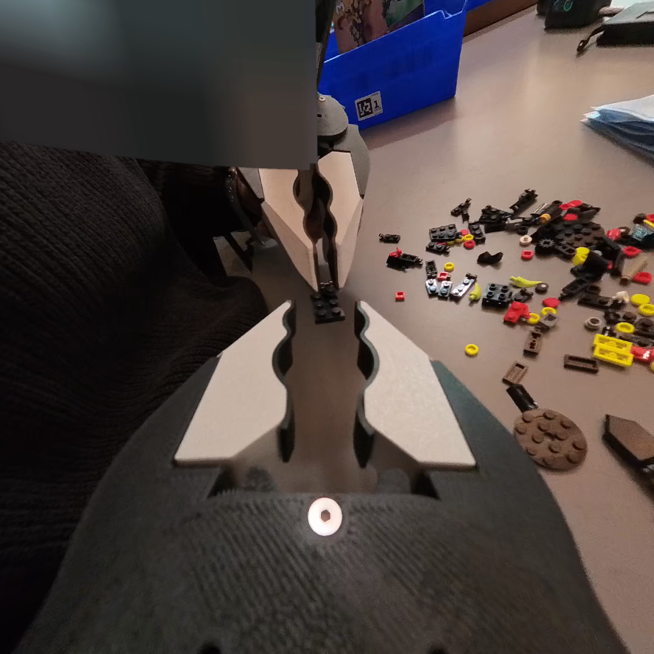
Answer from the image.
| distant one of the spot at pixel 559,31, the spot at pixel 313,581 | the spot at pixel 559,31 |
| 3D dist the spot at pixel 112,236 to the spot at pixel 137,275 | 3.0 cm |
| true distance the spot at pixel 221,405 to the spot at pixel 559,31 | 73.2 cm |
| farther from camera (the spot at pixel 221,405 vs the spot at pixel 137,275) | the spot at pixel 137,275 |
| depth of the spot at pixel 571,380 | 16.7 cm |
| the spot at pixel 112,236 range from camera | 17.5 cm |
